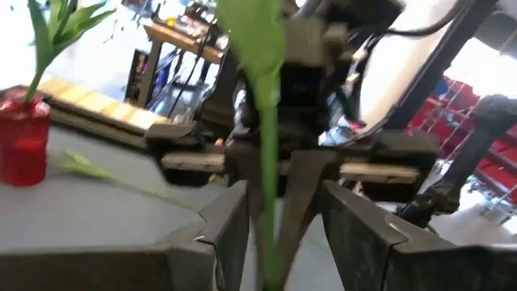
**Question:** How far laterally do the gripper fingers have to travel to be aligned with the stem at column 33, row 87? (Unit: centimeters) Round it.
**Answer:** Left 29 cm

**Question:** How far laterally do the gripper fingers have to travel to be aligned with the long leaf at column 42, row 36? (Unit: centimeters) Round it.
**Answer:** Left 25 cm

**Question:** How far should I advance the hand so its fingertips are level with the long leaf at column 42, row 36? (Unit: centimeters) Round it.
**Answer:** 21 cm

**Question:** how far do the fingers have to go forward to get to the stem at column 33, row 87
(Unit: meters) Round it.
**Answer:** 0.23 m

